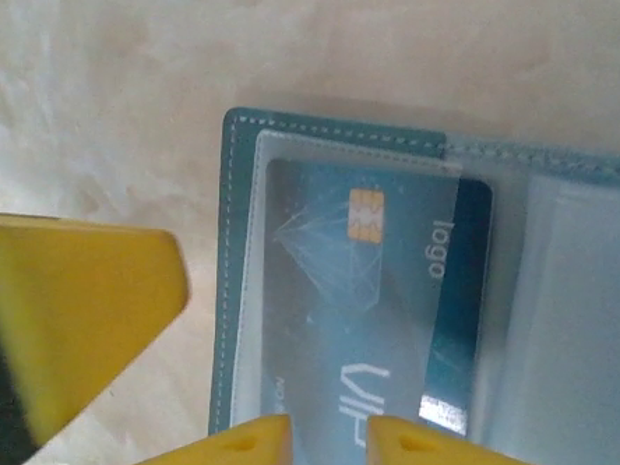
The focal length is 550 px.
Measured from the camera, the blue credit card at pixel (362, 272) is 12 cm away.
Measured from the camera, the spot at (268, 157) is 13 cm away.
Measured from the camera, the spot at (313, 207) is 12 cm away.
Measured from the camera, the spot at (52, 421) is 8 cm away.
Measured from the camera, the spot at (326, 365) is 13 cm away.
